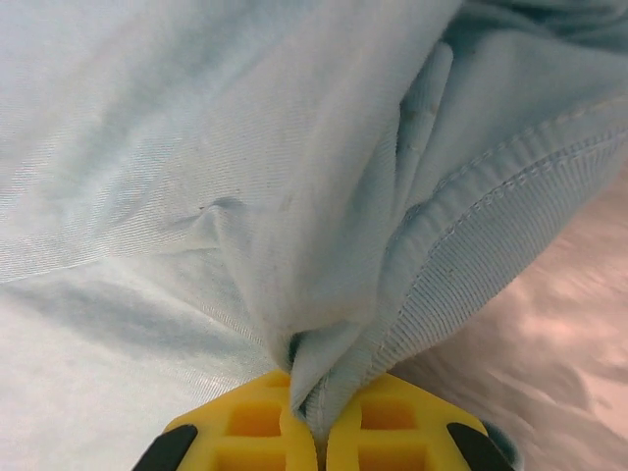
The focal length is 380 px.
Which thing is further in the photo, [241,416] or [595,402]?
[595,402]

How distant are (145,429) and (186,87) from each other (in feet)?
0.423

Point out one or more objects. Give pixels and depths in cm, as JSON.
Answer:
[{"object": "t-shirt", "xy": [392, 294], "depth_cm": 7.8}]

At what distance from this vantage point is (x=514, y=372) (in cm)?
12.9

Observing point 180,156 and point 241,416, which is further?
point 180,156

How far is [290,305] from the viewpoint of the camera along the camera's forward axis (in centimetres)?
7.8

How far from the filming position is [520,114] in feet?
0.294

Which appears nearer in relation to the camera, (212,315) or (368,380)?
(368,380)

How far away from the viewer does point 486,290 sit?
8.3cm

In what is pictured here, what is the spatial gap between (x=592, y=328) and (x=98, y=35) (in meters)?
0.179

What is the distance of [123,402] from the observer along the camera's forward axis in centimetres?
14.8

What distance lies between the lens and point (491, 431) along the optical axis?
13.6cm

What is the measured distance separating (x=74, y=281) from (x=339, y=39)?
0.399ft

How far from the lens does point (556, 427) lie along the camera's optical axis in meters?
0.135

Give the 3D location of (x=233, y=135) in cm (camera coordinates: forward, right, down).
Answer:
(10.8, -2.3, -2.8)

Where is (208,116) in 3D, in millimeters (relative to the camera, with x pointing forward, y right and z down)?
(113, -32, -36)

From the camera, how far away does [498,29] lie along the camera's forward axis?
92 millimetres

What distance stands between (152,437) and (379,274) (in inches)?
5.01
